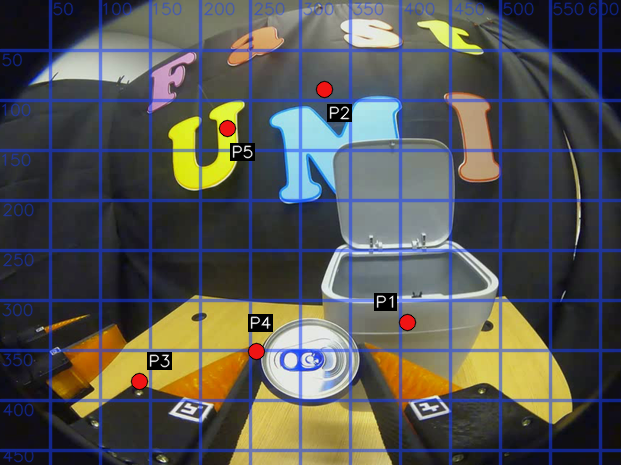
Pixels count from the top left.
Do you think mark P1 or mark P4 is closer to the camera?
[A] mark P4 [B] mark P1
A
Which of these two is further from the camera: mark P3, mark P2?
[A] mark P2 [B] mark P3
A
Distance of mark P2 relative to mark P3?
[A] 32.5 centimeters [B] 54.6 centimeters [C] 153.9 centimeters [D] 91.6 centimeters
D
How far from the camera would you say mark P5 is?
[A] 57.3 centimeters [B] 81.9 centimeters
A
